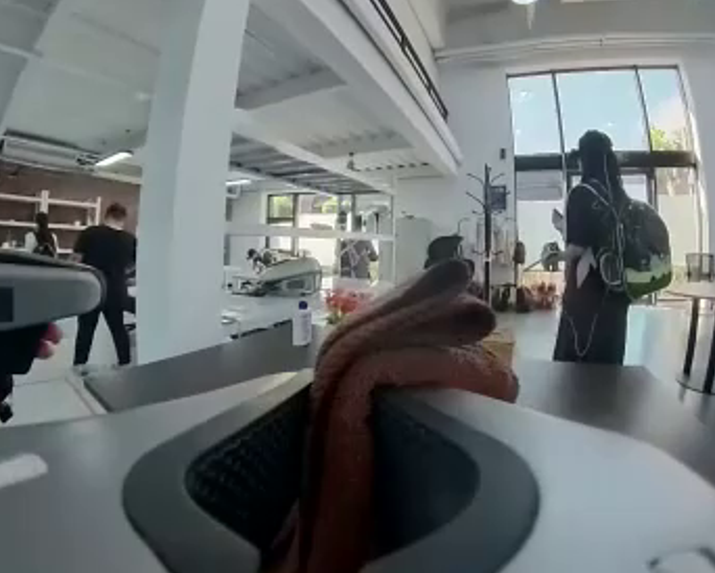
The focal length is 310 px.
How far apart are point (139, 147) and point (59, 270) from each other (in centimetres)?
499.3

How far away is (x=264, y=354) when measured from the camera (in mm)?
917

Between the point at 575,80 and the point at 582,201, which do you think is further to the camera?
the point at 575,80

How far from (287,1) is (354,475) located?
1890 mm

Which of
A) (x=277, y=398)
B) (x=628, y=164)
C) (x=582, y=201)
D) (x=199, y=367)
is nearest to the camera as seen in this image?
(x=277, y=398)

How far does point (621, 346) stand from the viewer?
1.35m

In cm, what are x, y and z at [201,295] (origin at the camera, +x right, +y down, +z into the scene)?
(-53.0, 4.6, 102.2)

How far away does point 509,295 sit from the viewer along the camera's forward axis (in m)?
5.06

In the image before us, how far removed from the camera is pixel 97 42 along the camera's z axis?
5.265 feet

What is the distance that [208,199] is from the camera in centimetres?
97.6

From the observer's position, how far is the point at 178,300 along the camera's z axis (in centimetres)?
94.2

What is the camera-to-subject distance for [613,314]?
4.312 feet

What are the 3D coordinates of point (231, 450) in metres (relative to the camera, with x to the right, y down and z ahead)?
(-0.029, 0.040, 0.070)

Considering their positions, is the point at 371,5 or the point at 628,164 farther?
the point at 628,164

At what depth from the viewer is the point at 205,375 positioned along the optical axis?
0.74m

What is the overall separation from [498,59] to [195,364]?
6.45 metres

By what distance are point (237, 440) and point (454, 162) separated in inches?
228.20

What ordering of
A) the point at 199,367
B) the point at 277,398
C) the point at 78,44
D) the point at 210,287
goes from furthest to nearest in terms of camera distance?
the point at 78,44 > the point at 210,287 > the point at 199,367 > the point at 277,398

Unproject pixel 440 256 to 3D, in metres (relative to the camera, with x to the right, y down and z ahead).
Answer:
(0.547, -0.191, 2.051)

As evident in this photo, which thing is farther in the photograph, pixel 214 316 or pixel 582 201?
pixel 582 201

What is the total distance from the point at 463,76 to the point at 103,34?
5672mm

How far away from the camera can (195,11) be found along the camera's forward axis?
77.2cm

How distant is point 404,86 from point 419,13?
2.78 meters
